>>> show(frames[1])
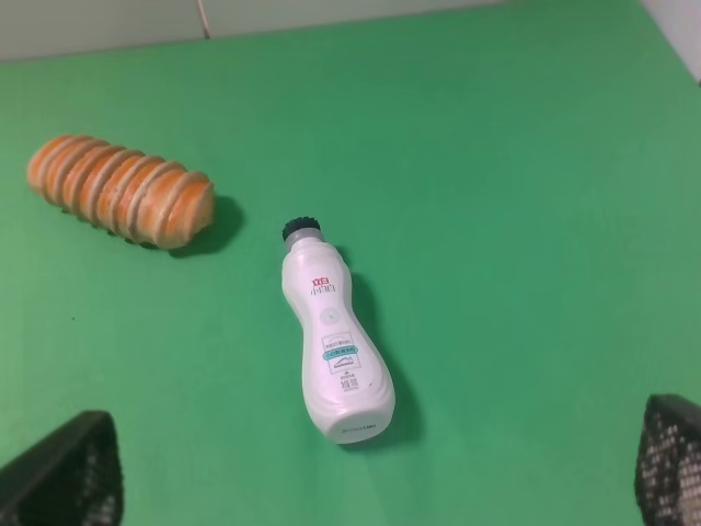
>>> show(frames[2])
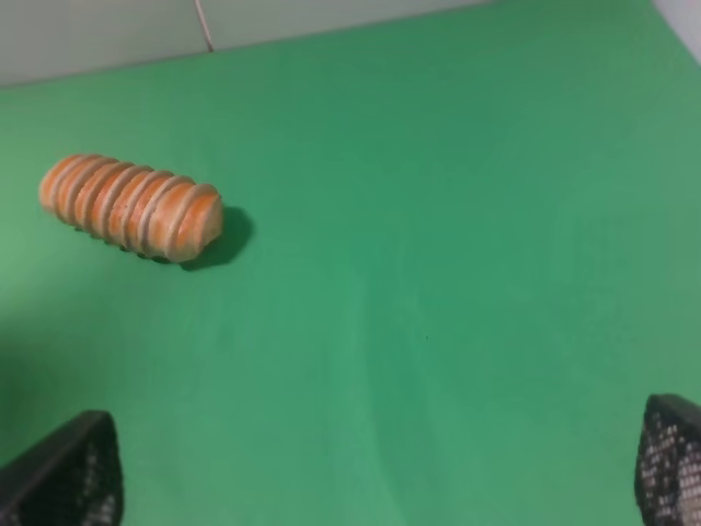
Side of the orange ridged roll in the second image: left.
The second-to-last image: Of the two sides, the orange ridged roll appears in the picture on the left.
